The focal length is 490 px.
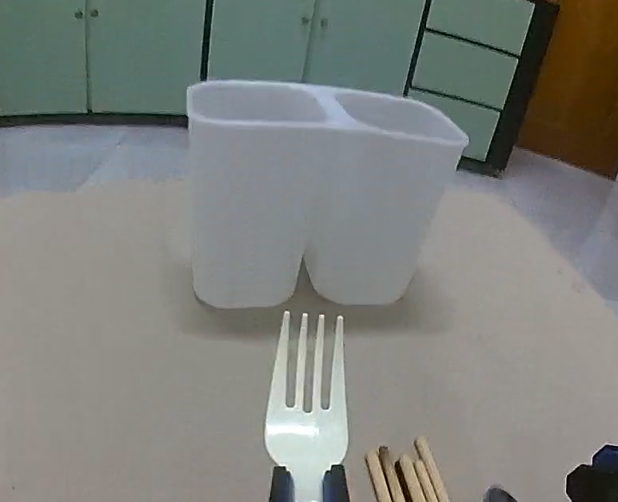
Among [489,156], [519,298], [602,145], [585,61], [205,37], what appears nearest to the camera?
[519,298]

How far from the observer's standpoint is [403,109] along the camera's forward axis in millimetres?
301

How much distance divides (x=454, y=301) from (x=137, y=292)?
217mm

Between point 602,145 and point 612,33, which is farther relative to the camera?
point 602,145

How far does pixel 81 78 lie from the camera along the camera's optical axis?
1.70 meters

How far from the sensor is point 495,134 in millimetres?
1785

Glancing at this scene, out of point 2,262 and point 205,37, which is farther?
point 205,37

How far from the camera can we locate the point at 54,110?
177.7 cm

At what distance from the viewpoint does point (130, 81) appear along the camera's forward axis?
5.646 ft

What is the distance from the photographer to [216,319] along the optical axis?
28.8 centimetres

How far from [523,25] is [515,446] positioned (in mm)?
1717

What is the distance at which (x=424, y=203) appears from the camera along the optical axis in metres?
0.28

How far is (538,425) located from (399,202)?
6.12 inches

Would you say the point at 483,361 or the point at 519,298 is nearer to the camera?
the point at 483,361

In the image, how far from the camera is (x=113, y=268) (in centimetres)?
31.4

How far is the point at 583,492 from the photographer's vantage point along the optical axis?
151mm

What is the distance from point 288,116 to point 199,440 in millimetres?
183

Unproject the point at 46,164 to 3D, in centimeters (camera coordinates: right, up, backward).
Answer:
(-89.4, 33.9, -151.5)

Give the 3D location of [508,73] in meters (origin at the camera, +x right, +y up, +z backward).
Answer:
(0.720, 0.690, -1.636)

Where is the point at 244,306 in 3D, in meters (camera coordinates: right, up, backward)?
(-0.040, -0.034, -0.297)

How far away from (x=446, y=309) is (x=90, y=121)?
6.154ft

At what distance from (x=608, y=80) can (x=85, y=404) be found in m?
2.67

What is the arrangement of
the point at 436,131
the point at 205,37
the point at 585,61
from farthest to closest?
the point at 585,61, the point at 205,37, the point at 436,131
